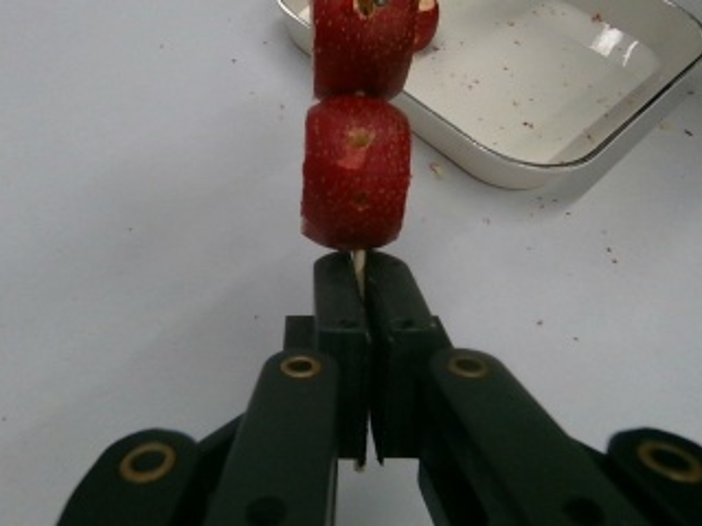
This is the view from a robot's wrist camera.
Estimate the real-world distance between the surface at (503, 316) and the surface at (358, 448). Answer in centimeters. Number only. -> 8.8
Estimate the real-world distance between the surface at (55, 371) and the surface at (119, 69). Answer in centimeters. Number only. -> 12.8
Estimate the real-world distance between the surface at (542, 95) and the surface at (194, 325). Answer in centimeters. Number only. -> 17.1
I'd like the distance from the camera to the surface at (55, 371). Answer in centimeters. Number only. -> 12.0
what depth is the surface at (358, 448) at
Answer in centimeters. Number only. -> 7.6
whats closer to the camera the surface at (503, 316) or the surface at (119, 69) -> surface at (503, 316)
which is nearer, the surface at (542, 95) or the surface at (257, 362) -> surface at (257, 362)
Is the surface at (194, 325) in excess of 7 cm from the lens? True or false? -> true
